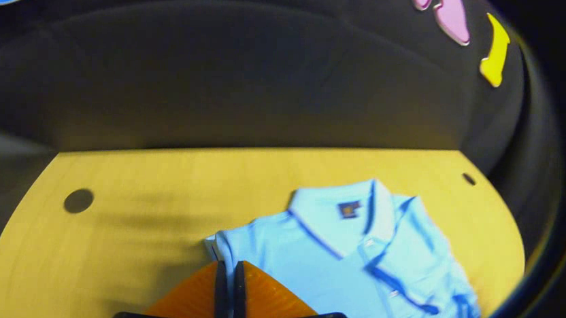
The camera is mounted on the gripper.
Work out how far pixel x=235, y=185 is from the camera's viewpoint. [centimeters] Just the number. 27.6
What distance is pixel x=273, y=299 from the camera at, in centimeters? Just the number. 8.8
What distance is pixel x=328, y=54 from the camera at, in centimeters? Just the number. 22.1
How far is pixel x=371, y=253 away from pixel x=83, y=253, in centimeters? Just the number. 32.4
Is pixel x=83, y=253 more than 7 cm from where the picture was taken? Yes
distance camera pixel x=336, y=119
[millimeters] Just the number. 317
